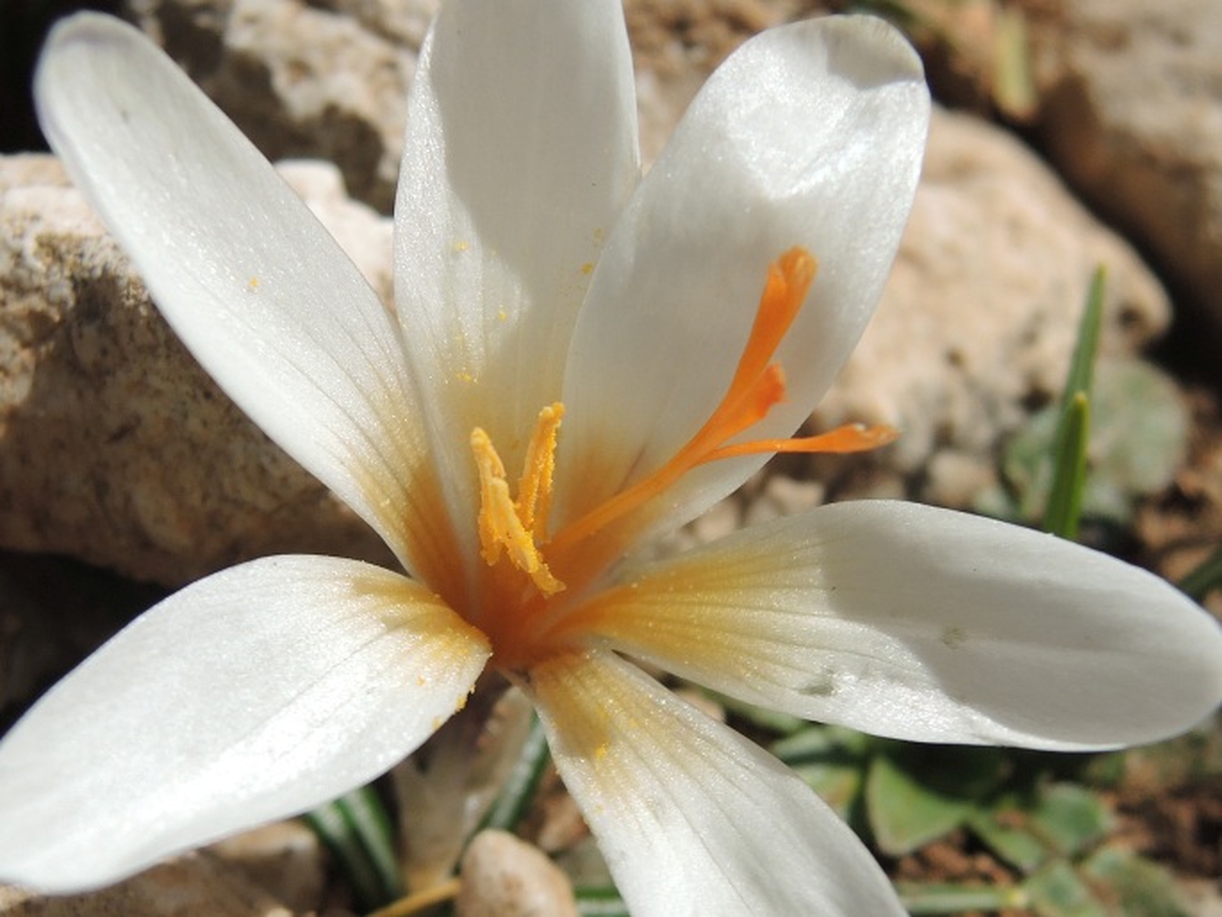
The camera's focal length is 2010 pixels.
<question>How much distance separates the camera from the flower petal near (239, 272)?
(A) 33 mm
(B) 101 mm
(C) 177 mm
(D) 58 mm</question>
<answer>B</answer>
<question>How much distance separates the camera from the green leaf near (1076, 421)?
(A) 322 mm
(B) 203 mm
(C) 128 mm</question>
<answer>C</answer>
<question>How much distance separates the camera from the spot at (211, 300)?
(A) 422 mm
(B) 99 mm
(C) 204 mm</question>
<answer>B</answer>
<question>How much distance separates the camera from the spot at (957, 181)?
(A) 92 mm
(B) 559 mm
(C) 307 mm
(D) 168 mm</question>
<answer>D</answer>
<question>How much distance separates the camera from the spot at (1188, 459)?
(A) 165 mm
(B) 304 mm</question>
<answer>A</answer>
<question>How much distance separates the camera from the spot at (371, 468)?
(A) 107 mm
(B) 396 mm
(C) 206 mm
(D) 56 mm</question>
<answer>A</answer>
